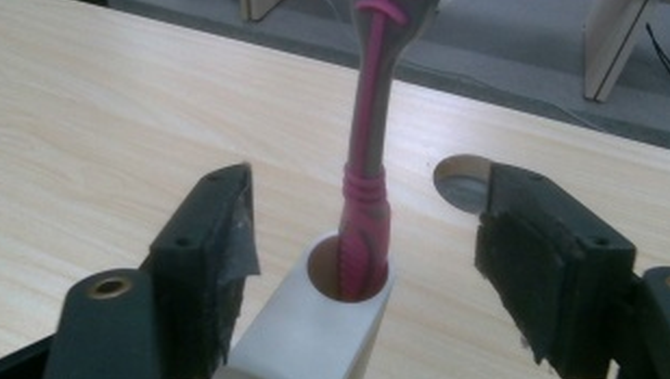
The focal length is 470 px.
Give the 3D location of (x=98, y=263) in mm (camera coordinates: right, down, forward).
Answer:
(-112, 35, 223)

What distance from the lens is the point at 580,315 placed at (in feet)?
0.230

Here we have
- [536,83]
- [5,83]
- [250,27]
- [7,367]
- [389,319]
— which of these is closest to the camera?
[7,367]

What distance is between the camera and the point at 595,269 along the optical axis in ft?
0.223

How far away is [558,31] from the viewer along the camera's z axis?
5.533 ft

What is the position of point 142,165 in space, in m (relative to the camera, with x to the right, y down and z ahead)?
(-0.111, -0.014, 0.268)

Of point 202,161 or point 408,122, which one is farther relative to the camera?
point 408,122

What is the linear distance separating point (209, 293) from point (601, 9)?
1796mm

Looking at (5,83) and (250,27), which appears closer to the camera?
(5,83)

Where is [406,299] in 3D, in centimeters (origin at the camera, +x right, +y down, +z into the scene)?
(3.3, 5.0, 21.9)

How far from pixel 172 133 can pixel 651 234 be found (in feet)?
0.909

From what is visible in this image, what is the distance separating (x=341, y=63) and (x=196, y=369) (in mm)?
1467

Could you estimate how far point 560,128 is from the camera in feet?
1.020

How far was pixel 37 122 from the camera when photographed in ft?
0.949

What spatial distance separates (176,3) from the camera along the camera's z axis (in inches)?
66.98

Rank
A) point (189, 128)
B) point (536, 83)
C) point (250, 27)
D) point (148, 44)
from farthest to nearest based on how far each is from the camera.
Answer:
1. point (250, 27)
2. point (536, 83)
3. point (148, 44)
4. point (189, 128)

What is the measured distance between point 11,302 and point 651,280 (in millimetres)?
237

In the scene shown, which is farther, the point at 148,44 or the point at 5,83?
the point at 148,44

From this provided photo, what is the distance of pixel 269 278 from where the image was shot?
223 millimetres

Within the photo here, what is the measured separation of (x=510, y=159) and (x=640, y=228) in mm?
77

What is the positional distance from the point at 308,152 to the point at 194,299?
219 mm

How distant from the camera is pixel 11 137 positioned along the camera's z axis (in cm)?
27.8

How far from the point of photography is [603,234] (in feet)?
0.231
